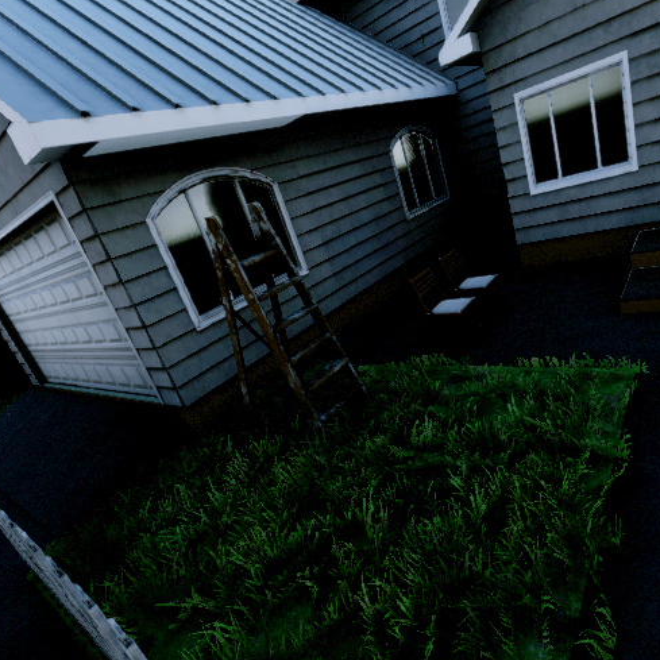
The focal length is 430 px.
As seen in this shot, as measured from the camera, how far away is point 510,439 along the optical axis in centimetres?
326

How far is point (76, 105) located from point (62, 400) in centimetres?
482

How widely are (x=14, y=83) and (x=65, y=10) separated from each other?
2.40m

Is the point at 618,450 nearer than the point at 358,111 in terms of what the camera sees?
Yes

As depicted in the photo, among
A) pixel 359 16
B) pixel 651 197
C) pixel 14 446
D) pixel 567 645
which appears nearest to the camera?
pixel 567 645

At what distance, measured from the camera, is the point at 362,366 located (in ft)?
17.2

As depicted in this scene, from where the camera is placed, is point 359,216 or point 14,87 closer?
point 14,87

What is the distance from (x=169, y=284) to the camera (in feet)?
16.0

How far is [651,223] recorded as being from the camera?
18.3 ft

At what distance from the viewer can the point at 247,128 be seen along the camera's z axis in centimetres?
558

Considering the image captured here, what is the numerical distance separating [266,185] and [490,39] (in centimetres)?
364

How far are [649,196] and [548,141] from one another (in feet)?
4.97

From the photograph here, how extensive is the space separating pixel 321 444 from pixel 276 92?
4475 mm

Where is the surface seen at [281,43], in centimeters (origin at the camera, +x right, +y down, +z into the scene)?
(-78, -472, 728)

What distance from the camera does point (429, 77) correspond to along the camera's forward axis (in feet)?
28.7

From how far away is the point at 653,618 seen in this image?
1.86 metres

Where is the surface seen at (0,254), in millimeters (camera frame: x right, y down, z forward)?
(-5047, -1156, 6958)

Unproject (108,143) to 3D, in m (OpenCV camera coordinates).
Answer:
(-2.04, -1.72, 4.16)

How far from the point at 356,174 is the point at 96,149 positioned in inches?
165

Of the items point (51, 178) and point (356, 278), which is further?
point (356, 278)

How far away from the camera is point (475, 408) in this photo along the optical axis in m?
3.45

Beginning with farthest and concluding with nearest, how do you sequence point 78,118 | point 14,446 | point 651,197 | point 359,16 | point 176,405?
point 359,16, point 14,446, point 651,197, point 176,405, point 78,118

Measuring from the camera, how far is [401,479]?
129 inches
